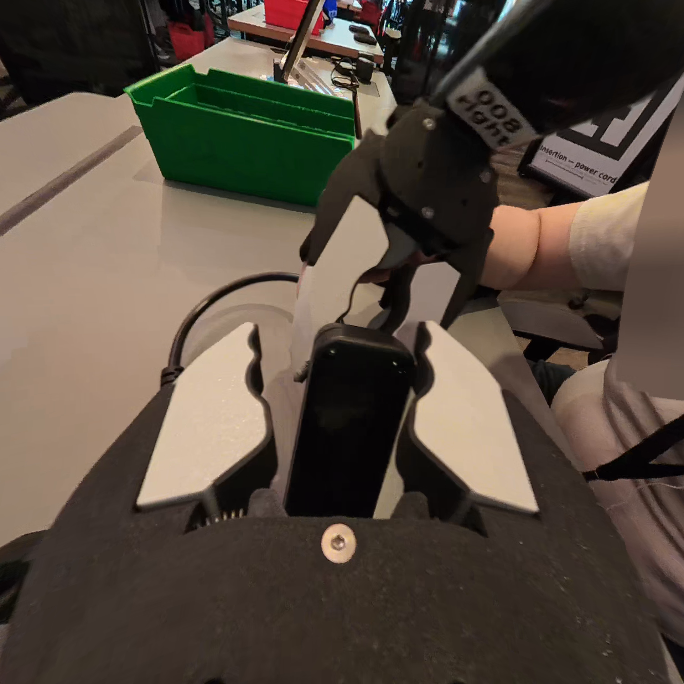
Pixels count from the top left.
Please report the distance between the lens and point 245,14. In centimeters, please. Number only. 147.4
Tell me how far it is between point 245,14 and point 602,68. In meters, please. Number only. 2.196
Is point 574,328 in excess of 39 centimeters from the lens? Yes
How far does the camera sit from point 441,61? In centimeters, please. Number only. 166.6
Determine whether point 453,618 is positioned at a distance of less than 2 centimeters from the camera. No
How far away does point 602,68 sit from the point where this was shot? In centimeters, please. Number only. 8.4
